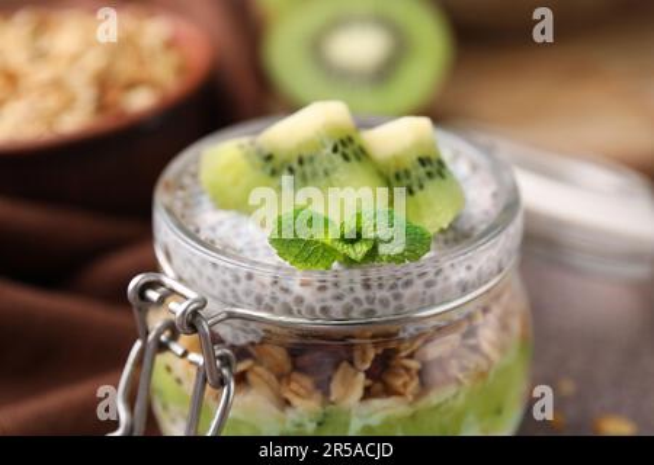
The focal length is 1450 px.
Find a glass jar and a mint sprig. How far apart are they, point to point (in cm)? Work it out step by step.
Glass jar: pixel (352, 320), depth ≈ 31.2 cm
Mint sprig: pixel (348, 239), depth ≈ 30.6 cm
Offset across the image ≈ 1.8 cm
Depth offset = 31.2 - 30.6 = 0.6 cm
Straight-line distance = √(offset across the image² + depth offset²) = √(1.8² + 0.6²) = 1.9 cm
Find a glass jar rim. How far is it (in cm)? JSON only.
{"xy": [332, 275], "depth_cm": 30.9}
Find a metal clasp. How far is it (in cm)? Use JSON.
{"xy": [167, 340], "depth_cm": 32.4}
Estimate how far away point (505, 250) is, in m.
0.33
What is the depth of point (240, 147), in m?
0.34
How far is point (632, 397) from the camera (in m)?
0.38
